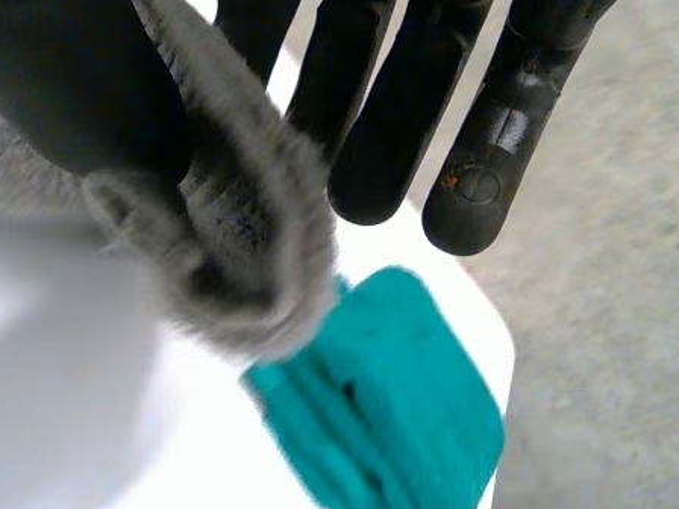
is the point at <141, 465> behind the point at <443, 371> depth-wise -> no
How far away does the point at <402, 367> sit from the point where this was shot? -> 39.8cm
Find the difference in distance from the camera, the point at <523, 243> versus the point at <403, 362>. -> 31.7cm
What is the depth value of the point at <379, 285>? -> 47.0cm
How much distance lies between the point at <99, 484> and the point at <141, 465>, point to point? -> 2.5cm
